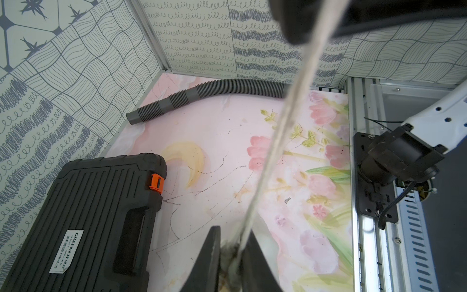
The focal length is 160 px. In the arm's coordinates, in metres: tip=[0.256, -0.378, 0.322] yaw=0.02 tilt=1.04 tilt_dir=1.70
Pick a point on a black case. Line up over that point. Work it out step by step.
Black case: pixel (101, 199)
Going straight down, the gripper lands at: (230, 234)
Gap right in the image ≈ -0.345 m
Gap up in the image ≈ 0.090 m
Image right, in the arm's axes = (cos(yaw), sin(yaw)) = (cos(0.02), sin(0.02)) = (1.000, 0.020)
Image up, in the arm's axes = (-sin(yaw), cos(yaw)) = (-0.020, 1.000)
Move = gap right × image right + gap up × image up = -0.345 × (1.000, 0.020) + 0.090 × (-0.020, 1.000) = (-0.347, 0.083) m
New position = tip + move = (0.256, -0.378) + (-0.347, 0.083) = (-0.091, -0.295) m
Length of the move = √((-0.347)² + 0.083²) = 0.357 m
Lined up already (within 0.02 m)? 0.357 ≥ 0.02, so no
